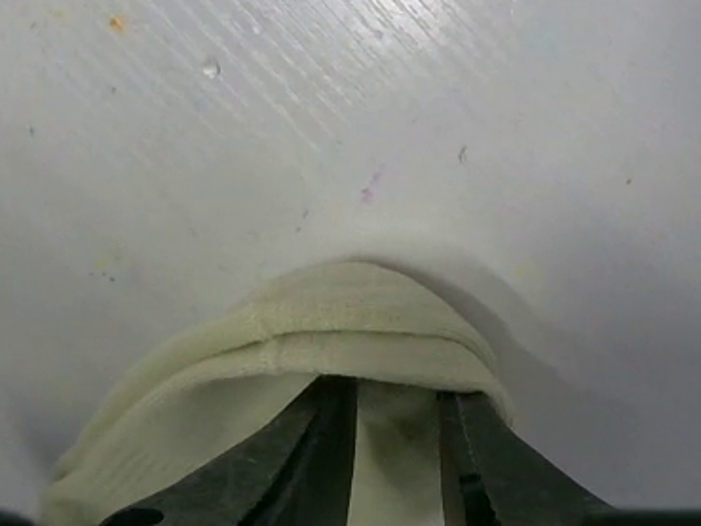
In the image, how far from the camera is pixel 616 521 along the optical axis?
3.3 cm

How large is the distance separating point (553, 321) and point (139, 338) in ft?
0.34

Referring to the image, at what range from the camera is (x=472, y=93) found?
123mm

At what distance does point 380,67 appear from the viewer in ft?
0.42

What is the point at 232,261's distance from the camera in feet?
0.53

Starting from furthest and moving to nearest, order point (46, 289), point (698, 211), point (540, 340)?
point (46, 289), point (540, 340), point (698, 211)

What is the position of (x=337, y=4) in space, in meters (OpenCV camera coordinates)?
(-0.002, -0.043, 0.126)

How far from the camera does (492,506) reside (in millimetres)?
77

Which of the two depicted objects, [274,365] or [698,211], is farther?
[274,365]

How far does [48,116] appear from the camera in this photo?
0.544ft

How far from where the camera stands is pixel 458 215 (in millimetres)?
134

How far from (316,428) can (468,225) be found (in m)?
0.05

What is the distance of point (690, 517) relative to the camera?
32 mm

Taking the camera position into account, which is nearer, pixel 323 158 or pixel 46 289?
pixel 323 158

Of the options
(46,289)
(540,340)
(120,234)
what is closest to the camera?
(540,340)

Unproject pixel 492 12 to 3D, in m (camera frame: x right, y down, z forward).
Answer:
(0.022, -0.039, 0.115)

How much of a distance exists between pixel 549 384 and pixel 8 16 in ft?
0.43

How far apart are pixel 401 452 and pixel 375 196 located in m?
0.06

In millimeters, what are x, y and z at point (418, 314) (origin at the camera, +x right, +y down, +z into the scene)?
(13, 10, 139)

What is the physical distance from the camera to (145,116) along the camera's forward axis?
0.506 feet

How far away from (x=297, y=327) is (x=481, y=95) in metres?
0.06

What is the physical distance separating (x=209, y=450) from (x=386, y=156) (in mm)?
86

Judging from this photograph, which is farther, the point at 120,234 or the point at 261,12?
the point at 120,234
